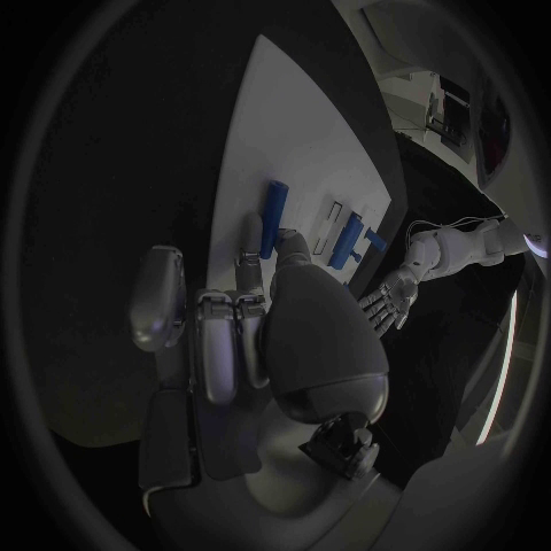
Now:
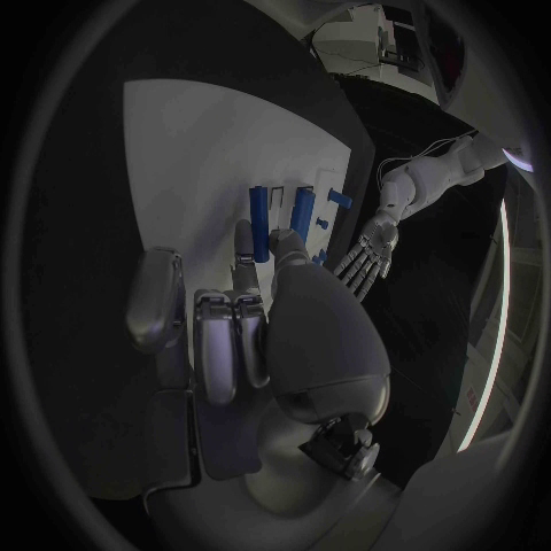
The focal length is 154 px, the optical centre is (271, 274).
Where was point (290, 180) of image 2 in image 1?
[344, 203]
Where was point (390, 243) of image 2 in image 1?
[410, 299]
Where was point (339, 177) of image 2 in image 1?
[377, 220]
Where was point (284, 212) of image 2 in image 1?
[334, 229]
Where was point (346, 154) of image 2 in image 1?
[386, 201]
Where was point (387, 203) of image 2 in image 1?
[413, 260]
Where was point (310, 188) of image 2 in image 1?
[359, 217]
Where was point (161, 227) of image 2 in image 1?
[239, 182]
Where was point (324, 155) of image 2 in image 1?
[372, 194]
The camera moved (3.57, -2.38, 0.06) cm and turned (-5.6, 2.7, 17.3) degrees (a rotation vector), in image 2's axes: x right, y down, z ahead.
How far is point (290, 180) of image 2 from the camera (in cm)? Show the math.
In image 1: (344, 203)
Lens distortion: too large to triangulate
Estimated depth: about 17.8 cm
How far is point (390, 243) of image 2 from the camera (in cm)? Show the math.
In image 1: (410, 299)
Lens distortion: too large to triangulate
Estimated depth: about 29.9 cm
